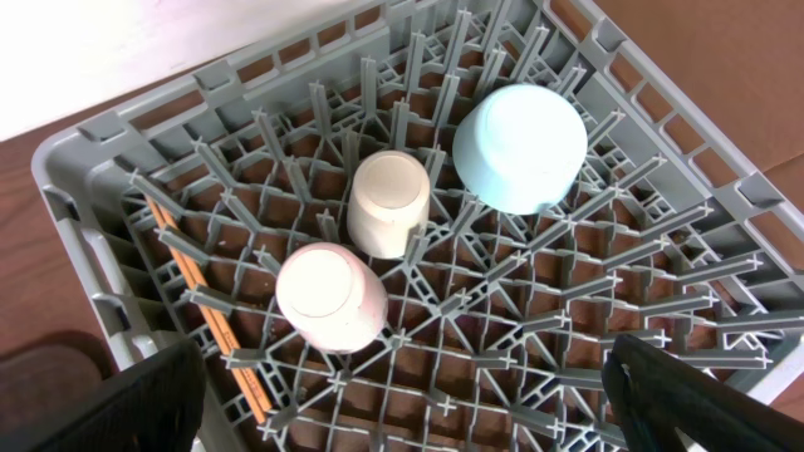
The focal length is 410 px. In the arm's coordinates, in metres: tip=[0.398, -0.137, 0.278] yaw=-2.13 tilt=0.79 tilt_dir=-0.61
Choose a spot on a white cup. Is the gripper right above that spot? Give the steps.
White cup: at (331, 290)
Where the gripper would land: (381, 377)
Gap right in the image: about -0.034 m
Gap up in the image: about 0.051 m
Image right, in the arm's axes = (cos(yaw), sin(yaw)) = (cos(-2.13), sin(-2.13)) = (-0.531, -0.848)
Image up, in the arm's axes = (-sin(yaw), cos(yaw)) = (0.848, -0.531)
Move = gap right * image right + gap up * image up = -0.034 * (-0.531, -0.848) + 0.051 * (0.848, -0.531) = (0.061, 0.002) m
Goal = tip + move = (0.398, -0.137) + (0.061, 0.002) = (0.459, -0.135) m
Length of the move = sqrt(0.061^2 + 0.002^2) = 0.061 m
Lined up (within 0.02 m)? 0.061 >= 0.02, so no
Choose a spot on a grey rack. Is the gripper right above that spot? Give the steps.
Grey rack: at (646, 261)
Where the gripper would land: (381, 377)
Gap right in the image: about 0.253 m
Gap up in the image: about 0.106 m
Image right, in the arm's axes = (cos(yaw), sin(yaw)) = (cos(-2.13), sin(-2.13)) = (-0.531, -0.848)
Image up, in the arm's axes = (-sin(yaw), cos(yaw)) = (0.848, -0.531)
Move = gap right * image right + gap up * image up = 0.253 * (-0.531, -0.848) + 0.106 * (0.848, -0.531) = (-0.044, -0.271) m
Goal = tip + move = (0.398, -0.137) + (-0.044, -0.271) = (0.354, -0.408) m
Length of the move = sqrt((-0.044)^2 + (-0.271)^2) = 0.275 m
Lined up (within 0.02 m)? 0.275 >= 0.02, so no
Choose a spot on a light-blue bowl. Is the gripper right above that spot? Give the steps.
Light-blue bowl: at (520, 136)
Where the gripper would land: (381, 377)
Gap right in the image: about 0.109 m
Gap up in the image: about 0.187 m
Image right, in the arm's axes = (cos(yaw), sin(yaw)) = (cos(-2.13), sin(-2.13)) = (-0.531, -0.848)
Image up, in the arm's axes = (-sin(yaw), cos(yaw)) = (0.848, -0.531)
Move = gap right * image right + gap up * image up = 0.109 * (-0.531, -0.848) + 0.187 * (0.848, -0.531) = (0.101, -0.192) m
Goal = tip + move = (0.398, -0.137) + (0.101, -0.192) = (0.499, -0.329) m
Length of the move = sqrt(0.101^2 + (-0.192)^2) = 0.217 m
Lined up (within 0.02 m)? 0.217 >= 0.02, so no
